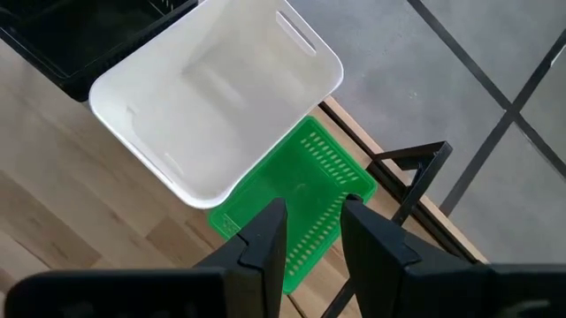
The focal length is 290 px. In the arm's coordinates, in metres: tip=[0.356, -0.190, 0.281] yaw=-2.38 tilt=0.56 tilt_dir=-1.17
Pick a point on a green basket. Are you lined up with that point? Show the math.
Green basket: pixel (309, 185)
Where the gripper would land: (249, 206)
Error right in the picture ≈ 0.070 m
Error up in the picture ≈ 0.027 m
Picture right, in the arm's axes = (cos(yaw), sin(yaw)) = (cos(-2.38), sin(-2.38)) = (-0.724, -0.690)
Picture up, in the arm's axes = (-sin(yaw), cos(yaw)) = (0.690, -0.724)
Move = error right × picture right + error up × picture up = 0.070 × (-0.724, -0.690) + 0.027 × (0.690, -0.724) = (-0.032, -0.068) m
New position = tip + move = (0.356, -0.190) + (-0.032, -0.068) = (0.324, -0.258) m
Length of the move = √((-0.032)² + (-0.068)²) = 0.075 m
Lined up (within 0.02 m)? 0.075 ≥ 0.02, so no
